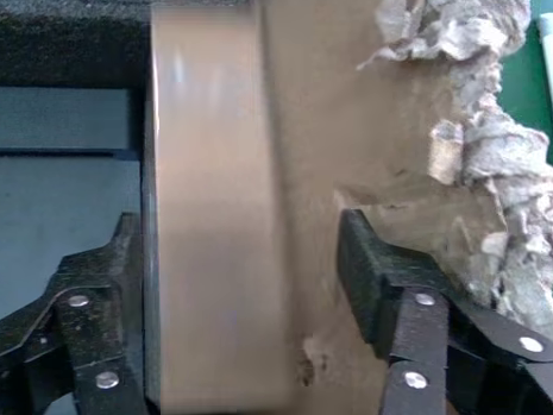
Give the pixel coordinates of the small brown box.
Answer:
[214,168]

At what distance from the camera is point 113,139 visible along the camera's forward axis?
11.92 inches

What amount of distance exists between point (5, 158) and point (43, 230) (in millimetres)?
49

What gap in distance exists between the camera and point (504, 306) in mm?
119

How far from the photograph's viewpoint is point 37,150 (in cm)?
29.4

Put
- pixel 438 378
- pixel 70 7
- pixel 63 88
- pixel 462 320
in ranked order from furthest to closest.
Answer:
1. pixel 63 88
2. pixel 70 7
3. pixel 462 320
4. pixel 438 378

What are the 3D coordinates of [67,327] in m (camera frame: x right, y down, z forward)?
(-0.043, 0.025, 0.101)

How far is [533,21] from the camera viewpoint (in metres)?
1.205

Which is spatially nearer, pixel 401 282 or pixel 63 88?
pixel 401 282

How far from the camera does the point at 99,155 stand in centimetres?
31.2

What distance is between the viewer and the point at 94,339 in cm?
9.7

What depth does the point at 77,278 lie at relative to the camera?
0.388ft

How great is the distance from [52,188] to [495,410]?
27.1cm

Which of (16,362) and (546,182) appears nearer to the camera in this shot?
(16,362)

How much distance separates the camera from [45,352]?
99 mm

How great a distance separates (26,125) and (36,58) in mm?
47

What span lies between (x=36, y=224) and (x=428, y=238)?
0.806 feet

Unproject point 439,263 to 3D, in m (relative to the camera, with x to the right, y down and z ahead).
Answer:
(0.039, 0.014, 0.132)
